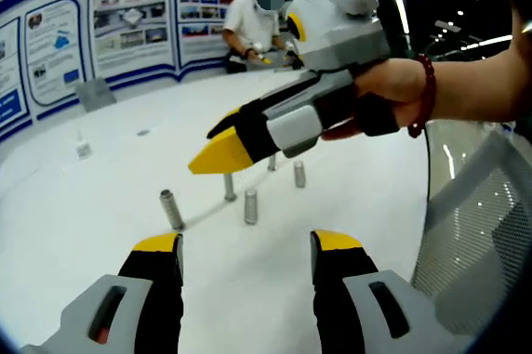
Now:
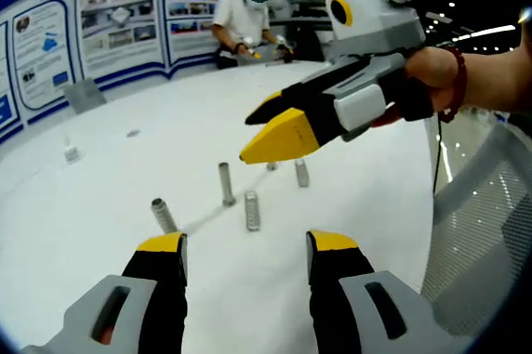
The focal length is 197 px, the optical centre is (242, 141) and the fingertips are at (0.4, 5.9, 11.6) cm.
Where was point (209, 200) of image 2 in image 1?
[213, 194]
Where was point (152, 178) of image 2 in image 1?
[158, 176]
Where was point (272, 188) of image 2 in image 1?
[271, 187]
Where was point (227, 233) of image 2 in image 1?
[227, 226]
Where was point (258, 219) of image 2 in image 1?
[256, 215]
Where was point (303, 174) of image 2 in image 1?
[300, 176]
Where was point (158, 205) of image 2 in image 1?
[166, 196]
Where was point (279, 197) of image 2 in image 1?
[277, 195]
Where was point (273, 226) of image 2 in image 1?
[271, 221]
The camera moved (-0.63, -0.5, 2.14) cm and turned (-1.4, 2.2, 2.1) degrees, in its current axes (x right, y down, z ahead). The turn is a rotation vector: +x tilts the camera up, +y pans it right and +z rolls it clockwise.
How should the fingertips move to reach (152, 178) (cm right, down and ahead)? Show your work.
Match in image 1: (158, 176)
Lens distortion: small
With the camera's turn undone = (158, 176) rotated by (1.4, -2.2, -2.1) degrees = (151, 175)
Disparity in y = 175 − 178 = -3 px, too small to triangulate
Estimated depth ≈ 28.6 cm
Right of the camera ≈ -14.2 cm
Down from the camera ≈ 6.0 cm
From the fingertips = (right, down, depth) − fingertips = (-14.2, 6.0, 28.6) − (0.4, 5.9, 11.6) = (-14.6, 0.1, 17.0) cm
Between the fingers? no
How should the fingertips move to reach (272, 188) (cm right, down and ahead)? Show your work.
Match in image 1: (271, 187)
Lens distortion: small
With the camera's turn undone = (271, 187) rotated by (1.4, -2.2, -2.1) degrees = (265, 181)
Disparity in x = 265 − 272 = -7 px, too small to triangulate
Estimated depth ≈ 25.7 cm
Right of the camera ≈ 4.1 cm
Down from the camera ≈ 6.3 cm
From the fingertips = (right, down, depth) − fingertips = (4.1, 6.3, 25.7) − (0.4, 5.9, 11.6) = (3.7, 0.4, 14.1) cm
Between the fingers? no
